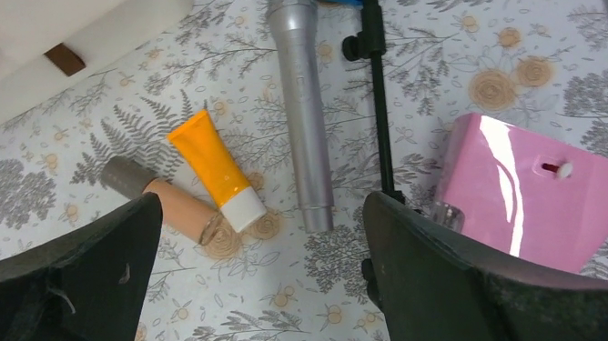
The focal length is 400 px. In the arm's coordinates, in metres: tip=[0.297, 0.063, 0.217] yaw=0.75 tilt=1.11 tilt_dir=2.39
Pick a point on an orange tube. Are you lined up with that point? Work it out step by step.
Orange tube: at (216, 167)
Where the gripper would land, going straight down: (298, 225)
Offset right in the image ≈ -0.072 m
Offset up in the image ≈ 0.052 m
Image right, in the arm's axes = (cos(yaw), sin(yaw)) = (cos(0.75), sin(0.75)) = (0.732, 0.682)
Image up, in the arm's axes = (-sin(yaw), cos(yaw)) = (-0.682, 0.732)
Move = offset right × image right + offset up × image up = -0.072 × (0.732, 0.682) + 0.052 × (-0.682, 0.732) = (-0.088, -0.011) m
Goal = tip + move = (0.297, 0.063) + (-0.088, -0.011) = (0.209, 0.052) m
Distance to move = √((-0.088)² + (-0.011)²) = 0.089 m
Lined up (within 0.02 m)? 0.089 ≥ 0.02, so no
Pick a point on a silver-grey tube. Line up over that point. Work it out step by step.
Silver-grey tube: at (300, 102)
Where the gripper would land, going straight down: (298, 225)
Offset right in the image ≈ 0.007 m
Offset up in the image ≈ 0.104 m
Image right, in the arm's axes = (cos(yaw), sin(yaw)) = (cos(0.75), sin(0.75)) = (0.732, 0.682)
Image up, in the arm's axes = (-sin(yaw), cos(yaw)) = (-0.682, 0.732)
Move = offset right × image right + offset up × image up = 0.007 × (0.732, 0.682) + 0.104 × (-0.682, 0.732) = (-0.066, 0.081) m
Goal = tip + move = (0.297, 0.063) + (-0.066, 0.081) = (0.231, 0.144) m
Distance to move = √((-0.066)² + 0.081²) = 0.104 m
Already lined up (within 0.02 m)? 0.104 ≥ 0.02, so no
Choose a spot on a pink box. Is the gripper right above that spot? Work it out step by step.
Pink box: at (534, 193)
Where the gripper would land, going straight down: (298, 225)
Offset right in the image ≈ 0.157 m
Offset up in the image ≈ 0.015 m
Image right, in the arm's axes = (cos(yaw), sin(yaw)) = (cos(0.75), sin(0.75)) = (0.732, 0.682)
Image up, in the arm's axes = (-sin(yaw), cos(yaw)) = (-0.682, 0.732)
Move = offset right × image right + offset up × image up = 0.157 × (0.732, 0.682) + 0.015 × (-0.682, 0.732) = (0.105, 0.118) m
Goal = tip + move = (0.297, 0.063) + (0.105, 0.118) = (0.402, 0.181) m
Distance to move = √(0.105² + 0.118²) = 0.158 m
Lined up (within 0.02 m)? 0.158 ≥ 0.02, so no
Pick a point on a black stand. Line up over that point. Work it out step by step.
Black stand: at (370, 47)
Where the gripper would land, going straight down: (298, 225)
Offset right in the image ≈ 0.066 m
Offset up in the image ≈ 0.140 m
Image right, in the arm's axes = (cos(yaw), sin(yaw)) = (cos(0.75), sin(0.75)) = (0.732, 0.682)
Image up, in the arm's axes = (-sin(yaw), cos(yaw)) = (-0.682, 0.732)
Move = offset right × image right + offset up × image up = 0.066 × (0.732, 0.682) + 0.140 × (-0.682, 0.732) = (-0.047, 0.147) m
Goal = tip + move = (0.297, 0.063) + (-0.047, 0.147) = (0.250, 0.210) m
Distance to move = √((-0.047)² + 0.147²) = 0.154 m
Already lined up (within 0.02 m)? 0.154 ≥ 0.02, so no
